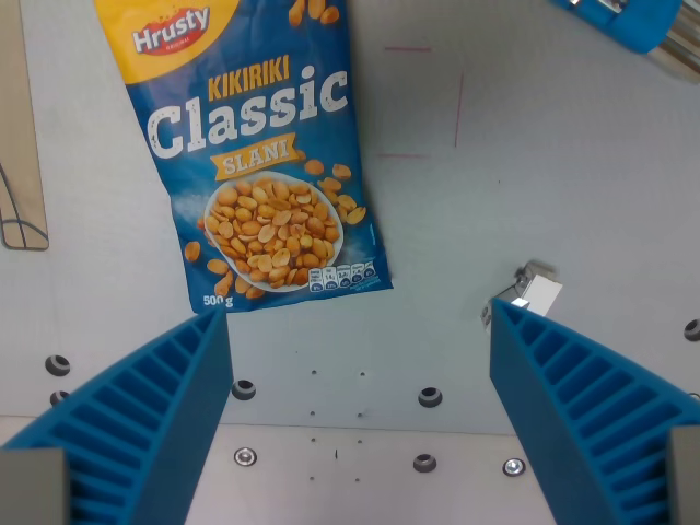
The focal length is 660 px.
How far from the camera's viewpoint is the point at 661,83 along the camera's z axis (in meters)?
0.405

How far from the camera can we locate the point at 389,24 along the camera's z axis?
0.390 metres

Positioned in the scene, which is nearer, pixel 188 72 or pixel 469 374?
pixel 188 72

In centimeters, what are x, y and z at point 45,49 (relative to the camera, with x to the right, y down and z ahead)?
(-18.1, -13.5, 39.5)

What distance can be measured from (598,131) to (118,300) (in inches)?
13.17

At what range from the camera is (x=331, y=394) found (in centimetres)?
49.0

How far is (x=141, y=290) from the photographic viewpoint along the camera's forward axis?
45.6cm

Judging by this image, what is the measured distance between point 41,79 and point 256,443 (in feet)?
0.950

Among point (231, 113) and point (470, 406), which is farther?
point (470, 406)

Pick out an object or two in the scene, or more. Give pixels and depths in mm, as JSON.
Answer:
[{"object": "grey table", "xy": [526, 165], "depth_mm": 424}]

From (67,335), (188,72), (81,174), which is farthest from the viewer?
(67,335)

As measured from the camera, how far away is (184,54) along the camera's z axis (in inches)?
14.54

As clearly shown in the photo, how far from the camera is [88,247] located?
0.444m

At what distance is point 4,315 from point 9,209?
0.080 metres

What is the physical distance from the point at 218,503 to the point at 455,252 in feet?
0.898

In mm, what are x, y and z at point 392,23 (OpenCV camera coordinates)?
(24, -148, 390)

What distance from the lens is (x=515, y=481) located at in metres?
0.518

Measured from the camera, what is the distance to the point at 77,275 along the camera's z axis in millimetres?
453
